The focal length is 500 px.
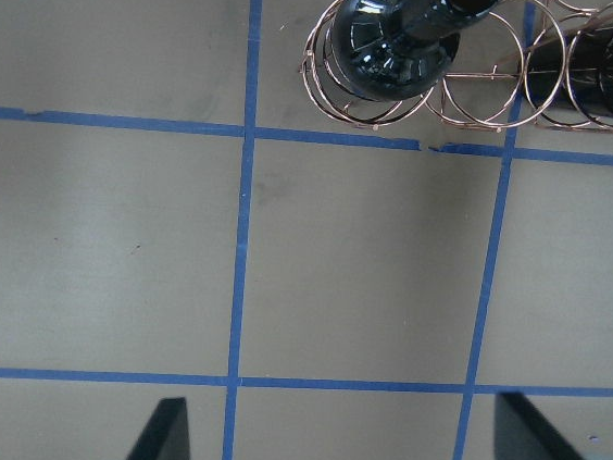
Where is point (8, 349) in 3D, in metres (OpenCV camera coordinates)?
(-0.276, 0.111, 0.465)

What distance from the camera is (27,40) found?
16.00 inches

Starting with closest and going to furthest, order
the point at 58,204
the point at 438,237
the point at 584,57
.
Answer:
1. the point at 584,57
2. the point at 58,204
3. the point at 438,237

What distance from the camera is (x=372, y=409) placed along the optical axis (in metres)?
0.510

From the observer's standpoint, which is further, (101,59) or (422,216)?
(422,216)

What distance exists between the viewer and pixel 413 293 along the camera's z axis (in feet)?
1.592

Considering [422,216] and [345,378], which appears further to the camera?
[345,378]

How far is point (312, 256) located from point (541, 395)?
284 millimetres

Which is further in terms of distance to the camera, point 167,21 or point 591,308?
point 591,308

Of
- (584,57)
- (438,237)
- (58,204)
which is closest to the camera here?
(584,57)

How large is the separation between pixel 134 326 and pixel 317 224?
0.643 feet

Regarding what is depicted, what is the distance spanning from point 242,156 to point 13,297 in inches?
9.63

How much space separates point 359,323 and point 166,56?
298 millimetres

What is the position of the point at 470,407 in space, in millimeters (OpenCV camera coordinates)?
(167, 181, 519)

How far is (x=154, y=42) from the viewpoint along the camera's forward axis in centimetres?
41.5

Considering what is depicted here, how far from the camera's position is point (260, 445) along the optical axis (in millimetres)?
509

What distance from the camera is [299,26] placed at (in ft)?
1.382

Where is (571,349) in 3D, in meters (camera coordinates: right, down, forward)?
(0.268, 0.121, 0.513)

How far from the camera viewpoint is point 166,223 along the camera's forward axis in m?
0.450

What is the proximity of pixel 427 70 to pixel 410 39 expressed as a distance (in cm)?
3.5

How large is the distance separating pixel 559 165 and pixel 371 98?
0.844 ft

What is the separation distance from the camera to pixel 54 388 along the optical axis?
47.8 cm

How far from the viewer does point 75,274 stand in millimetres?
454
